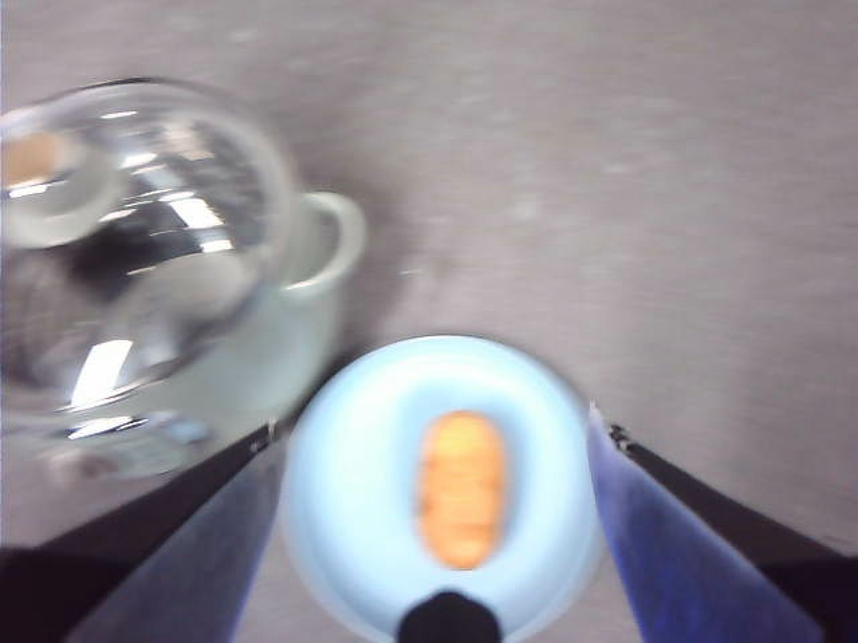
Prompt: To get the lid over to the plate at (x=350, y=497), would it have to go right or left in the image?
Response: right

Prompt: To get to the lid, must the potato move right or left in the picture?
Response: left

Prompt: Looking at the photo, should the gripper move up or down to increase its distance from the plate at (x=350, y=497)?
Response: up

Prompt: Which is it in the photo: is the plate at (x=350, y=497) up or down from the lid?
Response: down

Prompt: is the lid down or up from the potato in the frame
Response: up

